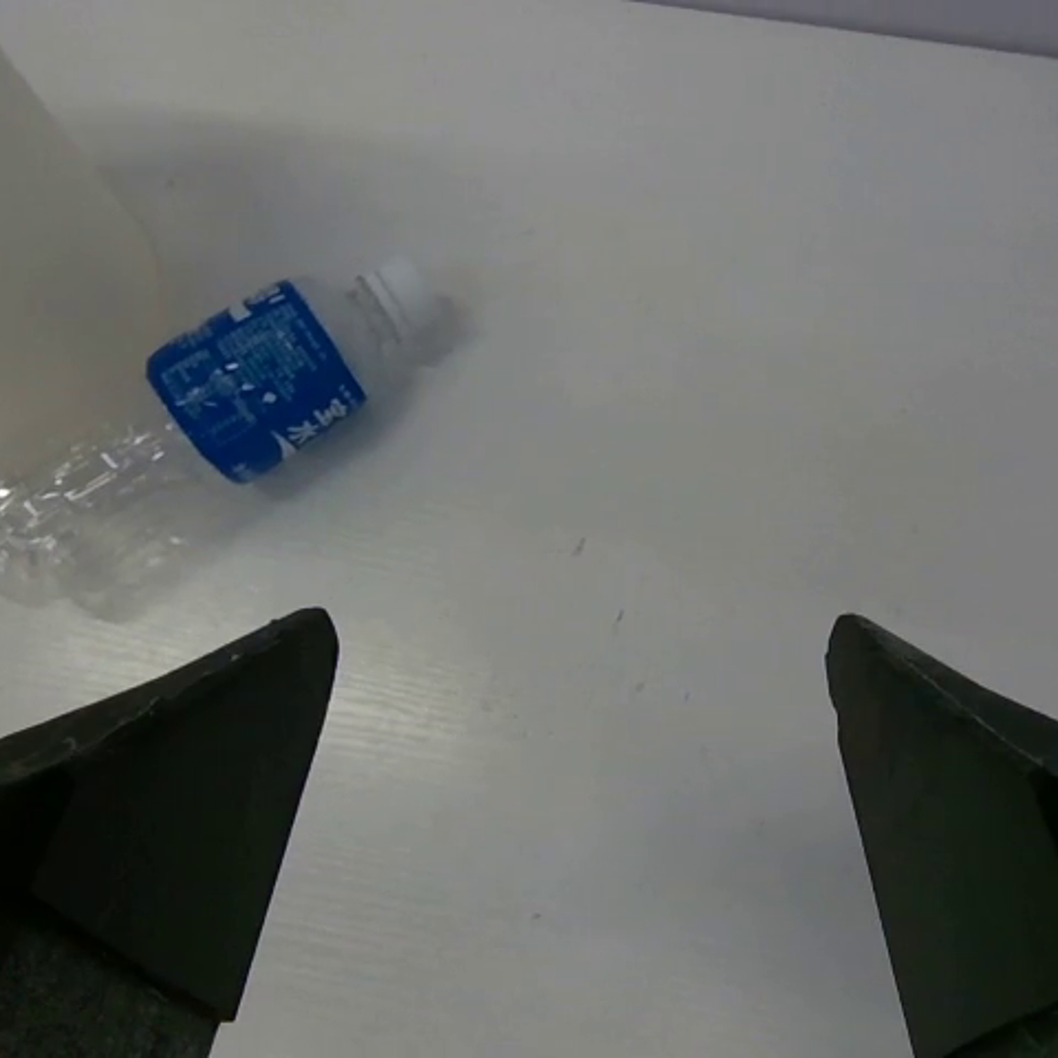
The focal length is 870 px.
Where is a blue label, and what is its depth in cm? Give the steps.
Position in the image: (254, 384)
Edges: (183, 431), (325, 333)
Size in pixels = √((325 - 183)² + (431 - 333)²) = 173 px
Actual size ≈ 6.7 cm
Distance from the camera = focal length · actual size / size in pixels = 870 · 6.7 / 173 = 33.7 cm
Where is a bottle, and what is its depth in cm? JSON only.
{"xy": [84, 527], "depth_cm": 38.2}
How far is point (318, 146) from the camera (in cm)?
43.1
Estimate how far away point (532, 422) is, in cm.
39.4
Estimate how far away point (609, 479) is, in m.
0.387
